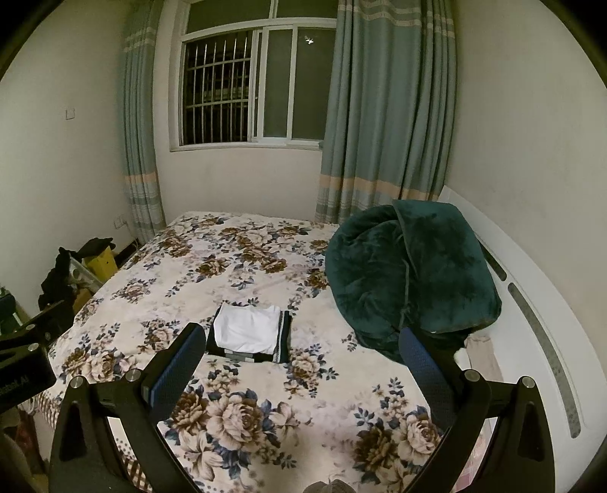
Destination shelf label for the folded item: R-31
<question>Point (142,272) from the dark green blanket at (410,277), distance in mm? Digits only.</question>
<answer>1372</answer>
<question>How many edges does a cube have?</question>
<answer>Twelve edges</answer>
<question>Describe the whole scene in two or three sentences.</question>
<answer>A bed with a floral sheet fills most of a room with pale walls, and a window with curtains is at the back. A bundled dark green blanket and a small pile of white and black fabric rest on the bed. Dark gripper parts show at the bottom of the view.</answer>
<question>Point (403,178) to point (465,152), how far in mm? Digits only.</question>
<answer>496</answer>
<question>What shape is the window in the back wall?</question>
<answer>The window is roughly rectangular.</answer>
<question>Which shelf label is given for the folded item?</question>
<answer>R-31</answer>
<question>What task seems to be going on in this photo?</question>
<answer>Someone or something seems to be tidying up or folding cloth items on a bed.</answer>
